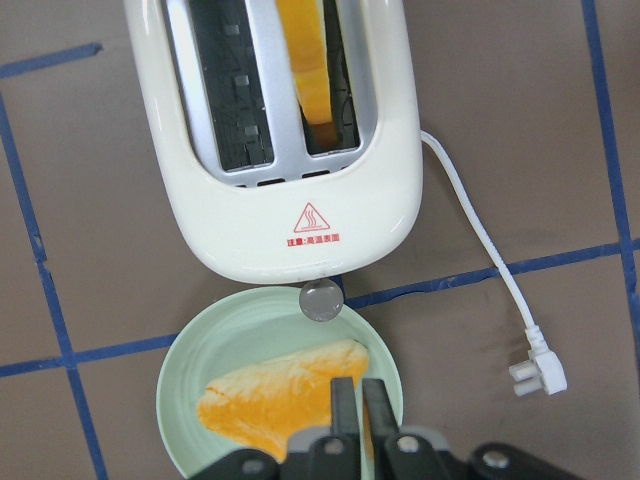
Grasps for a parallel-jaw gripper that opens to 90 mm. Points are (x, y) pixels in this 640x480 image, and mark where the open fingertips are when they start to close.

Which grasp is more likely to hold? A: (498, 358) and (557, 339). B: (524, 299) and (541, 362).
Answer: A

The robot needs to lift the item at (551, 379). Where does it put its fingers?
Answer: [[513, 347], [561, 338]]

